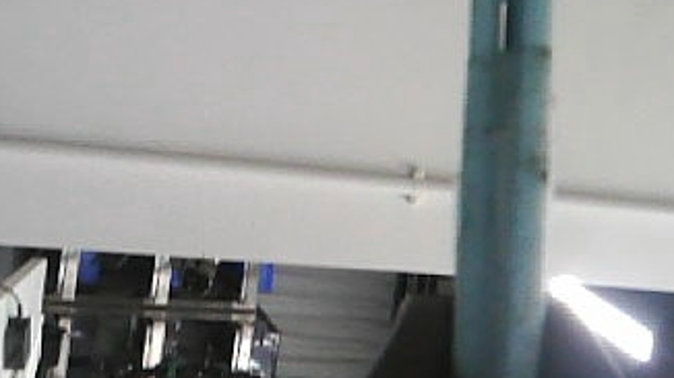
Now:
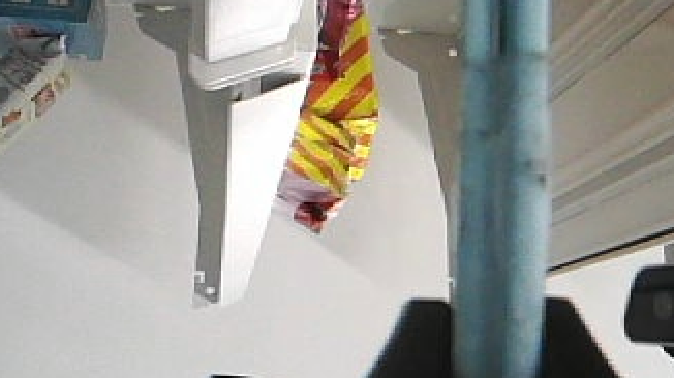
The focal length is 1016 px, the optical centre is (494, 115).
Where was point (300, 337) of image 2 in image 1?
[330, 23]
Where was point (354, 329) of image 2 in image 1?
[388, 21]
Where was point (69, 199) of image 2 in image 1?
out of view
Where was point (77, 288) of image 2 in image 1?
out of view
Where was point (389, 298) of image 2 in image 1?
out of view
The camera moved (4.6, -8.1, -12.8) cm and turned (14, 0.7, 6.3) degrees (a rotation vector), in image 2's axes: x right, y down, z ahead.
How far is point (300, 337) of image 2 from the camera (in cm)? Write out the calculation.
Same point in image 1: (330, 23)
Lens distortion: small
Without the rotation = (330, 23) rotated by (-14, -0.7, -6.3) degrees = (320, 292)
Parallax in y = 292 - 337 = -45 px
Pixels from centre = 292 - 115 = 177 px
Depth = (focal length * move down - pixels from centre * move ahead) / parallax = (1016 * (-8.1) - 177 * (-12.8)) / (-45) = (-8229.6 - (-2265.6)) / (-45) = -5964 / (-45) = 132.5 cm
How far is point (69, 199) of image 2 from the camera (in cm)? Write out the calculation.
Same point in image 1: out of view, so can't triangulate
Depth by eye ~ 128.5 cm
